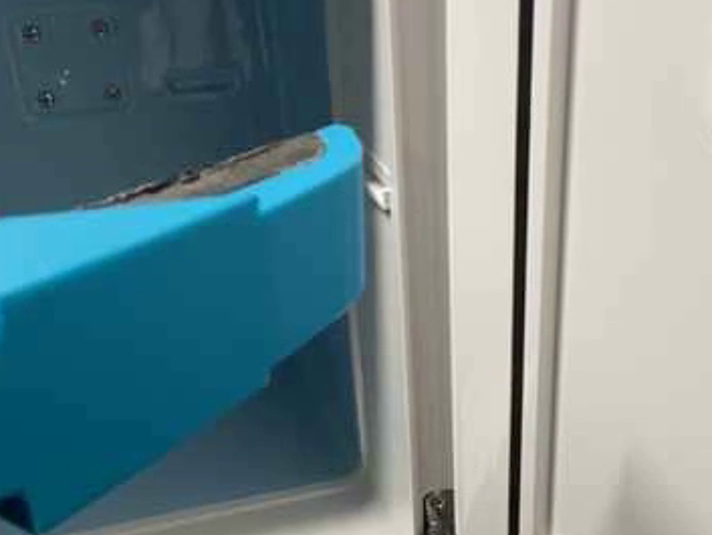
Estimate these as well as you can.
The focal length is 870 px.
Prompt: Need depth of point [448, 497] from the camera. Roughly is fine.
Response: 31 centimetres

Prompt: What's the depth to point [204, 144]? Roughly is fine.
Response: 45 centimetres

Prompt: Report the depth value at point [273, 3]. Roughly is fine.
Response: 42 centimetres

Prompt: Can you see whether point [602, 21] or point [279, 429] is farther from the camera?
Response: point [279, 429]

